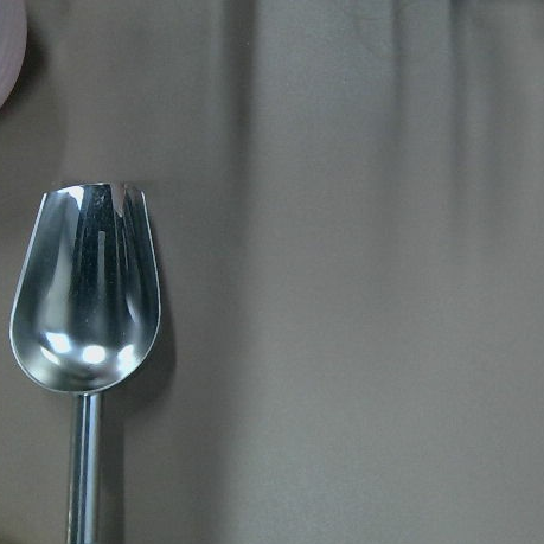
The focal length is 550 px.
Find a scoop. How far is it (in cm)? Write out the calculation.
Position in the image: (85, 313)
Edge pixels: (12, 345), (128, 375)
Apparent size = sqrt((128 - 12)^2 + (375 - 345)^2) = 120 px
Real size ≈ 7.6 cm
Distance = focal length * real size / apparent size = 550 * 7.6 / 120 = 34.8 cm
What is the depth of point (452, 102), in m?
0.396
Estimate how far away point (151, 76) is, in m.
0.398
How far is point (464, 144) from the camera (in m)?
0.395
